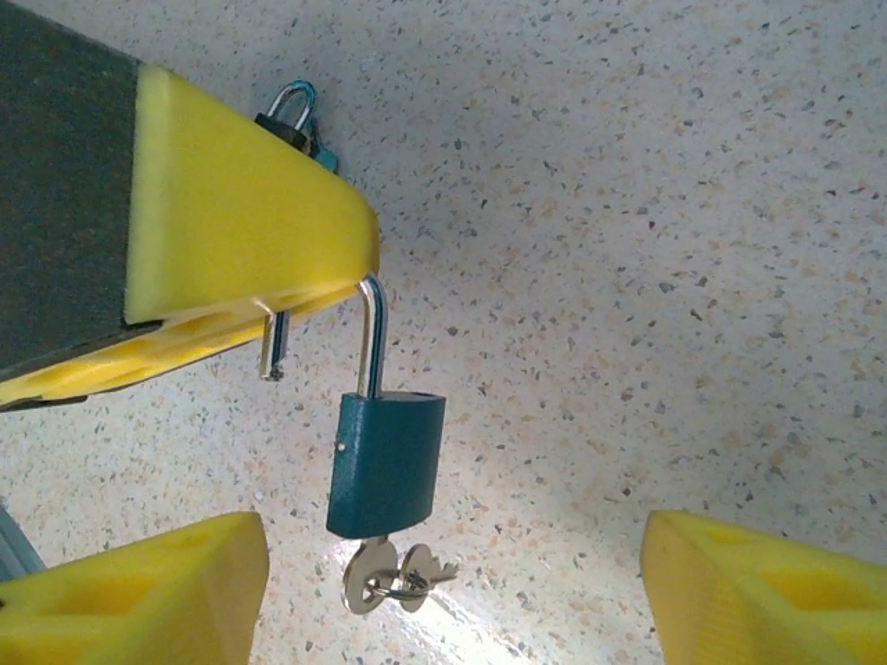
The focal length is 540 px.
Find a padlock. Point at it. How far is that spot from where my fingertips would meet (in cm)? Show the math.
Where the fingertips would meet: at (453, 539), depth ≈ 9.3 cm
Padlock: at (390, 432), depth ≈ 9.4 cm
Ahead = object depth − fingertip depth = 9.4 − 9.3 = 0.1 cm
Right of the fingertips ≈ -1.1 cm
Down from the fingertips ≈ -1.8 cm
Total distance = √(ahead² + right² + down²) = √(0.1² + (-1.1)² + (-1.8)²) = 2.1 cm
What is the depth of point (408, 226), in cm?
21.1
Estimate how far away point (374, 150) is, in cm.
22.8
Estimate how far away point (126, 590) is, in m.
0.072
